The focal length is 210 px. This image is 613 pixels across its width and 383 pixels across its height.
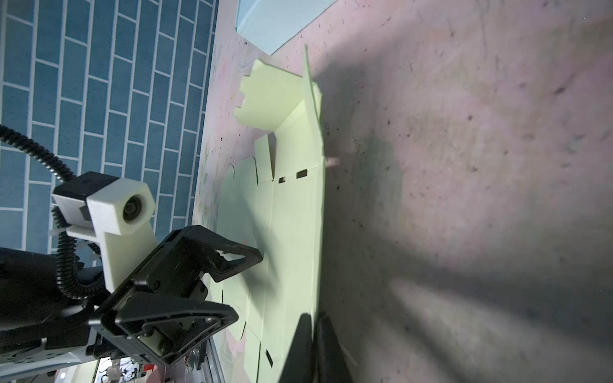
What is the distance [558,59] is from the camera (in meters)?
0.07

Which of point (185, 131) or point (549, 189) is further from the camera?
point (185, 131)

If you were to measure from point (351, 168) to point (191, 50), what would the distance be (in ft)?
2.40

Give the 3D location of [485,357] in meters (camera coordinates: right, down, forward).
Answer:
(0.061, 0.051, 0.075)

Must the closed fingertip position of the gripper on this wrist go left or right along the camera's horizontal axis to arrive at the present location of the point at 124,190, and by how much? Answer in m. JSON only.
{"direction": "left", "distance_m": 0.140}

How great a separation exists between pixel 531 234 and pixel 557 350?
3.1 cm

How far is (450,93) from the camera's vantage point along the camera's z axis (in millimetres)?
92

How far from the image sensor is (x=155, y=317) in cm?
15.8

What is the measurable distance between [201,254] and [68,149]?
58.3cm

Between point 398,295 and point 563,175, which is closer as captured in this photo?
point 563,175

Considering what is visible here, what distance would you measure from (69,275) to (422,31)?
1.002ft

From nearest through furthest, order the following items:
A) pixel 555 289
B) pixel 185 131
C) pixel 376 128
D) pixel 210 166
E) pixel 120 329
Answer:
pixel 555 289 → pixel 376 128 → pixel 120 329 → pixel 210 166 → pixel 185 131

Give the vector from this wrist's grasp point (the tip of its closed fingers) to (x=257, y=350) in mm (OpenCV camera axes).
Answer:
(-52, 85, 115)

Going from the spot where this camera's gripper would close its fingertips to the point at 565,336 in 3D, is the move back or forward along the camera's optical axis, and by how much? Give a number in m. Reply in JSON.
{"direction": "back", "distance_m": 0.033}

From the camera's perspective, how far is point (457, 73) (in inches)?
3.57

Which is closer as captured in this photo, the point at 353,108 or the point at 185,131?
the point at 353,108

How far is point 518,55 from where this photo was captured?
2.96 inches

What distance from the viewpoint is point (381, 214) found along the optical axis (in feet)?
0.37

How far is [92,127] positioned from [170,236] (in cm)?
54.9

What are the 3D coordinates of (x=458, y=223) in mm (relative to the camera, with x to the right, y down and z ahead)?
(58, 8, 85)

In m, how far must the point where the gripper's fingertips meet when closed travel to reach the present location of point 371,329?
0.04

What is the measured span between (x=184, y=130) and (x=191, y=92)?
0.11 metres

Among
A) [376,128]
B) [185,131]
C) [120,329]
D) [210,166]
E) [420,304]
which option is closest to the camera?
[420,304]

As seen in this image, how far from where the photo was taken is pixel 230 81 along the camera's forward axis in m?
0.41

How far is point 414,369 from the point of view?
0.09m

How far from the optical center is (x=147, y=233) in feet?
0.65

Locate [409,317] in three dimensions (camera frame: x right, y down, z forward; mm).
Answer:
(44, 49, 98)
